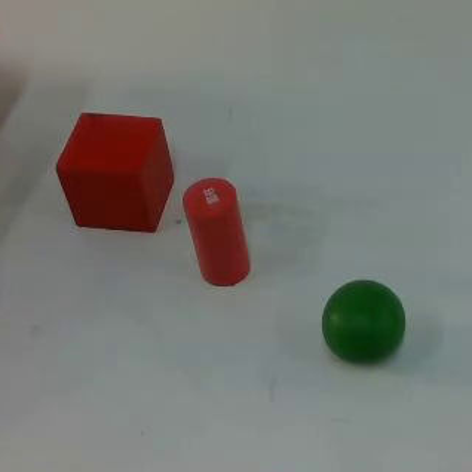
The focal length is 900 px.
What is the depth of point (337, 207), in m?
0.540
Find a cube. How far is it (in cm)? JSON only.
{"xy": [115, 169], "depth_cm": 49.9}
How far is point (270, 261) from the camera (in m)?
0.513
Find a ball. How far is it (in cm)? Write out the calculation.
Location: (362, 322)
Endpoints: (364, 279), (364, 364)
Size in pixels = 364 − 279 = 85 px
True size ≈ 4.3 cm
Depth = focal length × true size ÷ size in pixels = 900 × 4.3 ÷ 85 = 45.5 cm
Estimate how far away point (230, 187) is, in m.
0.474
